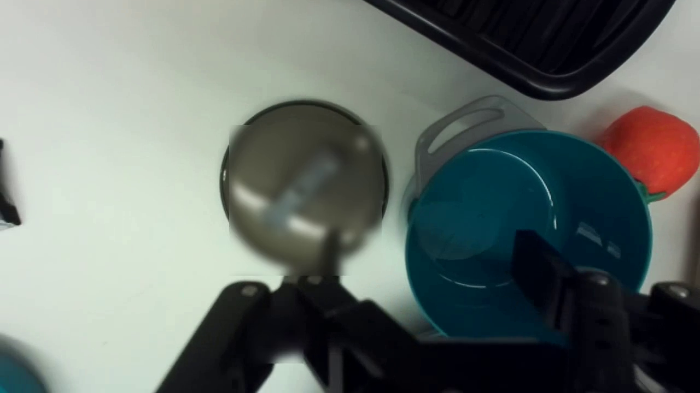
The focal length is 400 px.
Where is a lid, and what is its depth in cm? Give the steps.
Position in the image: (304, 168)
Opposite edges: (250, 244), (355, 119)
Span in the image = √((355 − 250)² + (244 − 119)²) = 163 px
Real span ≈ 11.2 cm
Depth = focal length × real span / span in the image = 400 × 11.2 / 163 = 27.5 cm
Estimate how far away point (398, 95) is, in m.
0.258
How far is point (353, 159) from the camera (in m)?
0.264
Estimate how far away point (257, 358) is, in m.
0.111
